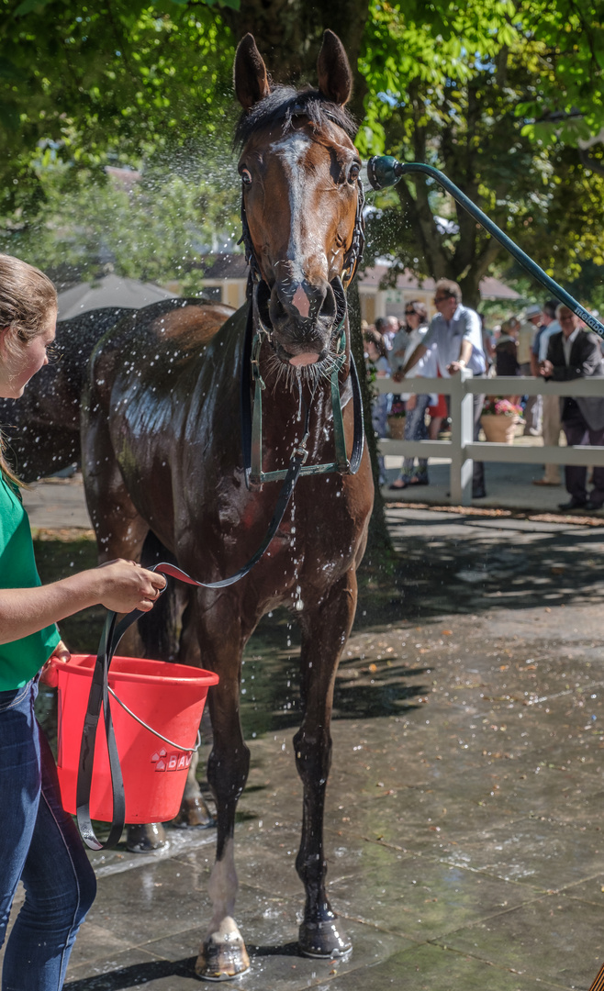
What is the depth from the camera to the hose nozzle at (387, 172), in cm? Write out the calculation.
Edge pixels: (366, 172), (402, 172)
True span across the line of sight ≈ 12.2 cm
Span in pixels = 402 - 366 = 36 px
Focal length ≈ 1090 px
Distance = focal length · true span / span in pixels = 1090 · 12.2 / 36 = 369.4 cm
